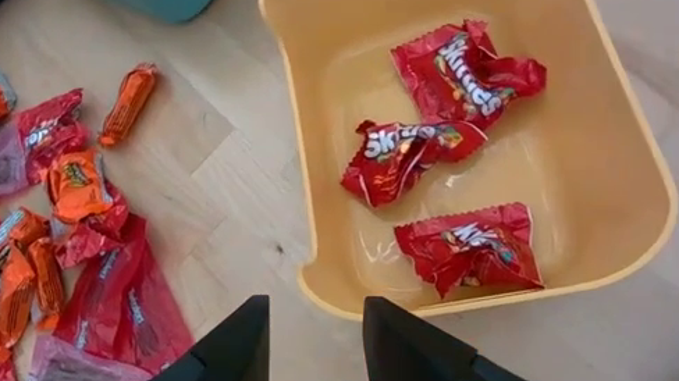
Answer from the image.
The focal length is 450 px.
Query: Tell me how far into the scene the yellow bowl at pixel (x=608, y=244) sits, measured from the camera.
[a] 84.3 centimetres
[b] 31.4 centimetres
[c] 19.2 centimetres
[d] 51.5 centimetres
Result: [c]
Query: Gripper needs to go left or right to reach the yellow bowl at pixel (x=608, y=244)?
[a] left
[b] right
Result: [b]
